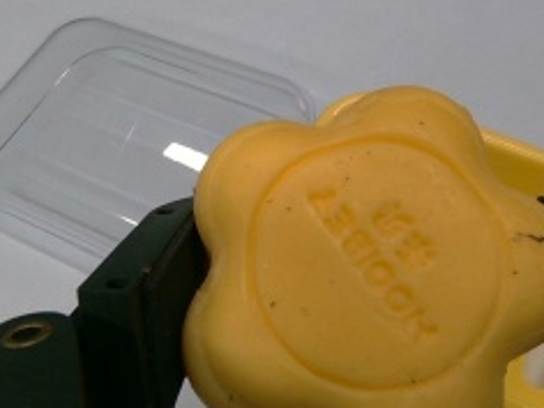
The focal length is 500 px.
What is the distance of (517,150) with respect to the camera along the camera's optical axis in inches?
6.20

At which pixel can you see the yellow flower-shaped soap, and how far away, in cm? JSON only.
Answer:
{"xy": [374, 282], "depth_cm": 6.6}

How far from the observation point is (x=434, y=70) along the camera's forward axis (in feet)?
0.73

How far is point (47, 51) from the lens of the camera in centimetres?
26.0

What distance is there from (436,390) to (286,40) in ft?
0.68

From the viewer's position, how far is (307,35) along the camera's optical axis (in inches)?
9.49

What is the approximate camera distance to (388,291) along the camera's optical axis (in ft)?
0.21

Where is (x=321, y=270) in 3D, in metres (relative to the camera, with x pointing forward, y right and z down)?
(0.067, 0.007, 0.009)

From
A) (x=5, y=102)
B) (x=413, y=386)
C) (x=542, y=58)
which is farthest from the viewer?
(x=5, y=102)

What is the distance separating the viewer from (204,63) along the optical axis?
24.2 centimetres

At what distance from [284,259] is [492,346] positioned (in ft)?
0.10

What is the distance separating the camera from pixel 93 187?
220mm

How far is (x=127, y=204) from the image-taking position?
214mm

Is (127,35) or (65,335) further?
(127,35)

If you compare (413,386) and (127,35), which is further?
(127,35)

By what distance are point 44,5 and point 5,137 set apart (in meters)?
0.08

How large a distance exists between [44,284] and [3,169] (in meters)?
0.06

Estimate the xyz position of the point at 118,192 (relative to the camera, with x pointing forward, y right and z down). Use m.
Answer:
(0.217, -0.063, -0.005)
